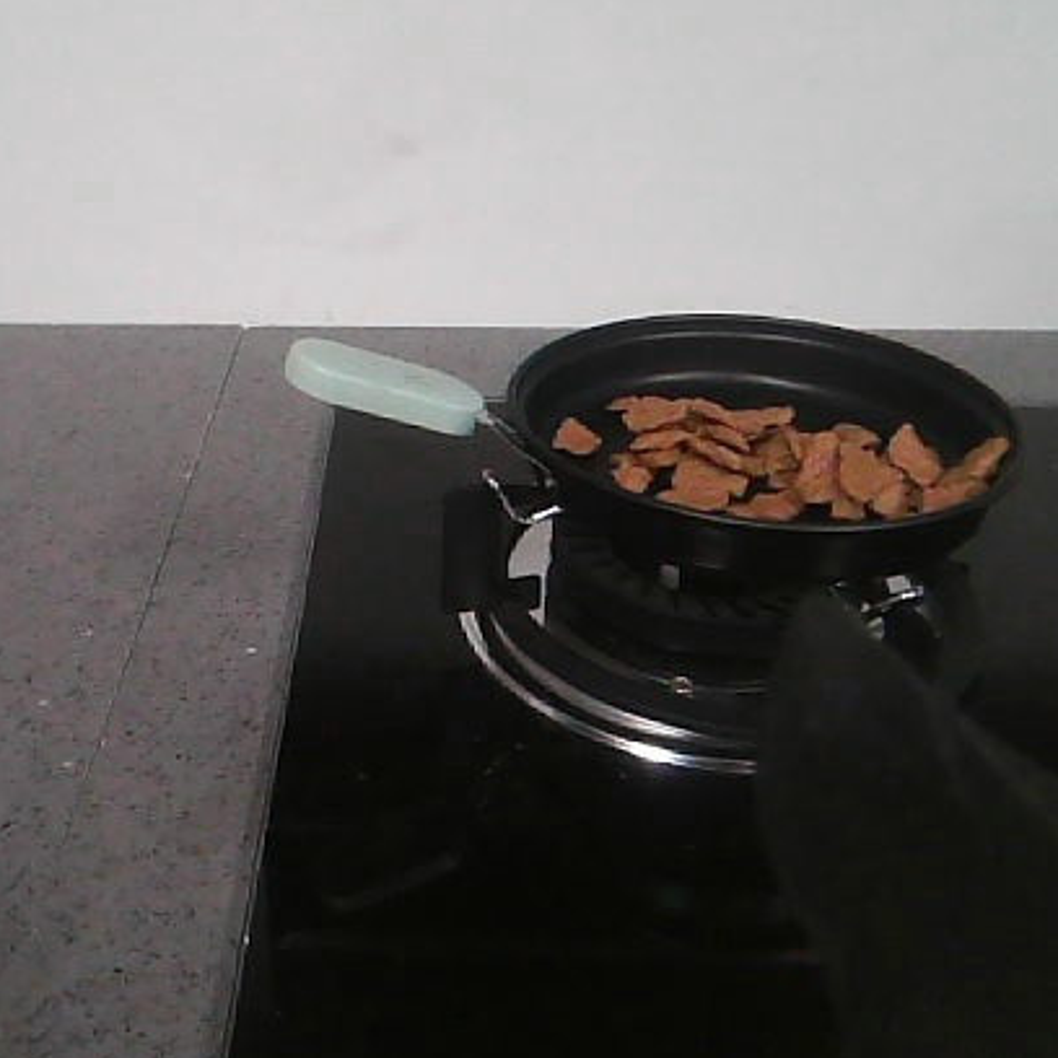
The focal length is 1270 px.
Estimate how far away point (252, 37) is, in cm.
64.2
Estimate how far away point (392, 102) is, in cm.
65.6
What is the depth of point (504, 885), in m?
0.362
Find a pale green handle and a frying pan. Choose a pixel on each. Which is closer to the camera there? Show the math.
Pale green handle: at (348, 377), depth: about 38.4 cm
Frying pan: at (740, 361), depth: about 49.9 cm
Compare the depths: 38.4 < 49.9
Closer: pale green handle
